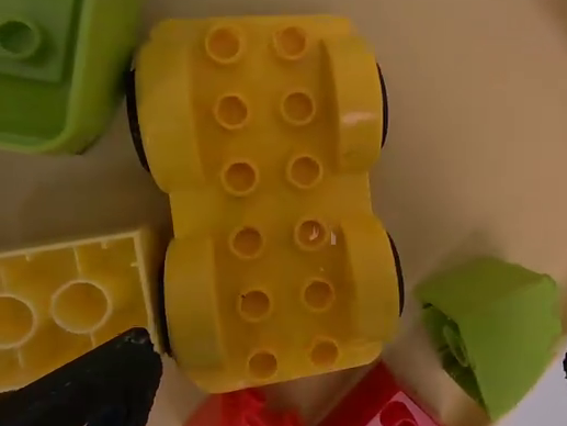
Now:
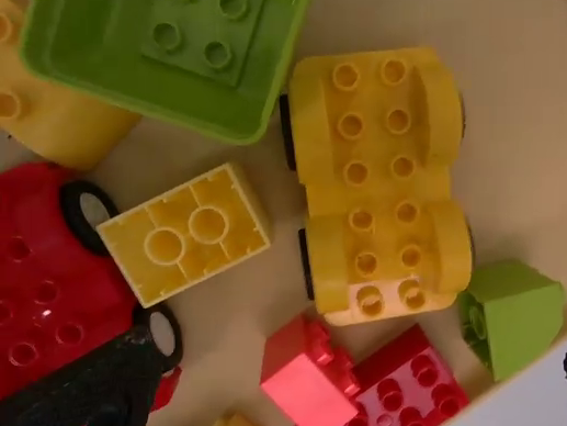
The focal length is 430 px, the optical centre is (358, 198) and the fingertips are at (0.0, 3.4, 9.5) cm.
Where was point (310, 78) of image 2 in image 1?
[169, 45]
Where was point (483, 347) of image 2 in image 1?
[468, 377]
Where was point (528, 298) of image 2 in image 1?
[511, 302]
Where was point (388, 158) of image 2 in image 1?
[285, 157]
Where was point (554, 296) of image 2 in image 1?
[542, 295]
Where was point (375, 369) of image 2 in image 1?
out of view
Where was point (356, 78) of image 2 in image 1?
[239, 48]
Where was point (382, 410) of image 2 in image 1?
out of view
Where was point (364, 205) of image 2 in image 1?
[251, 221]
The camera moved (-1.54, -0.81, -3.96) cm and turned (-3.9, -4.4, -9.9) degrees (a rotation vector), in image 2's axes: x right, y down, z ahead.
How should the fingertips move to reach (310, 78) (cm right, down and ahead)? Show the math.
Match in image 1: (169, 45)
Lens distortion: small
With the camera's turn undone = (169, 45) rotated by (3.9, 4.4, 9.9) degrees = (233, -12)
Parallax in y = -12 − 78 = -90 px
Pixels from centre = -12 − 198 = -210 px
Depth = (focal length × move down − pixels from centre × move ahead) / parallax = (430 × (-0.81) − (-210) × (-3.96)) / (-90) = (-348.3 − 831.6) / (-90) = -1179.9 / (-90) = 13.1 cm
Right of the camera = (x − centre x) × depth / focal length = (310 − 358) × 13.1 / 430 = -1.5 cm
Down from the camera = (y − centre y) × depth / focal length = (78 − 198) × 13.1 / 430 = -3.7 cm
Offset = (right, down, depth) − fingertips = (-1.5, -3.7, 13.1) − (0.0, 3.4, 9.5) = (-1.5, -7.1, 3.6) cm
Between the fingers? no
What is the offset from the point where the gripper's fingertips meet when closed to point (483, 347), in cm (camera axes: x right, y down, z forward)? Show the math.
Match in image 1: (468, 377)
Lens distortion: small
With the camera's turn undone = (468, 377) rotated by (3.9, 4.4, 9.9) degrees = (470, 366)
Parallax in y = 366 − 347 = 19 px
Pixels from centre = 366 − 198 = 168 px
Depth = (focal length × move down − pixels from centre × move ahead) / parallax = (430 × (-0.81) − 168 × (-3.96)) / 19 = (-348.3 − (-665.28)) / 19 = 316.98 / 19 = 16.7 cm
Right of the camera = (x − centre x) × depth / focal length = (483 − 358) × 16.7 / 430 = 4.9 cm
Down from the camera = (y − centre y) × depth / focal length = (347 − 198) × 16.7 / 430 = 5.8 cm
Offset = (right, down, depth) − fingertips = (4.9, 5.8, 16.7) − (0.0, 3.4, 9.5) = (4.9, 2.4, 7.2) cm
Between the fingers? no
